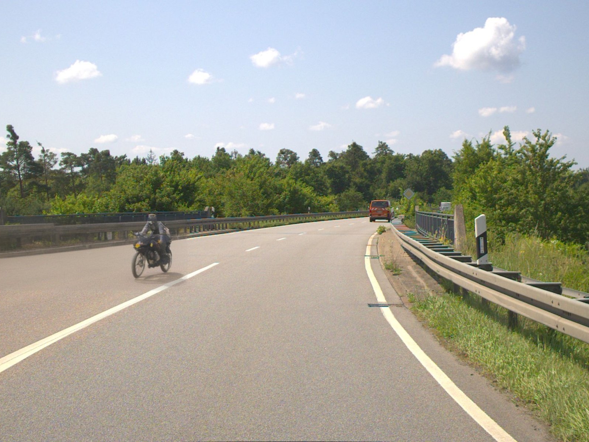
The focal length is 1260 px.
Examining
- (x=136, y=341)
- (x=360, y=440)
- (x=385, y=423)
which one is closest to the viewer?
(x=360, y=440)

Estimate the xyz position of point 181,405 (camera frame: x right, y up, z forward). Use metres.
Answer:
(-0.84, -1.36, 9.35)

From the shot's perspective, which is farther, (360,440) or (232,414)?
(232,414)

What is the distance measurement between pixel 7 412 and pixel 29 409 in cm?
20

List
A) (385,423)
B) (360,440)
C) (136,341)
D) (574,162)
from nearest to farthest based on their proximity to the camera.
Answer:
1. (360,440)
2. (385,423)
3. (136,341)
4. (574,162)

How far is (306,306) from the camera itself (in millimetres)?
18475

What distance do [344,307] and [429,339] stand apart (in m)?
4.01

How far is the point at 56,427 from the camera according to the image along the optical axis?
8.43m

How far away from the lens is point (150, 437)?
8.27 m

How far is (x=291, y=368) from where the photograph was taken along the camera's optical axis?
11.7 metres

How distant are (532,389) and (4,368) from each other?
4766 millimetres

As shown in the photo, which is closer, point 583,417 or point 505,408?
point 583,417

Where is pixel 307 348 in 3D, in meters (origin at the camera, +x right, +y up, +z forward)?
(0.13, -1.32, 13.18)

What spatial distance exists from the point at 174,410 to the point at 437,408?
1.94 meters

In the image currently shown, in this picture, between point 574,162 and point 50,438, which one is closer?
point 50,438

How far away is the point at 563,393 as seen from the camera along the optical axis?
362 inches

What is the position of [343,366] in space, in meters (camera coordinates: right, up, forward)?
(0.46, -1.35, 11.85)

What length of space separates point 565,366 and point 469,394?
921mm

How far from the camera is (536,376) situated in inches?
402

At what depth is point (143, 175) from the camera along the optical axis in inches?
3045

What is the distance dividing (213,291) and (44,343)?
26.1 feet

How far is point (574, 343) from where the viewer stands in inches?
458

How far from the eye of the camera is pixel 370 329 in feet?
49.6
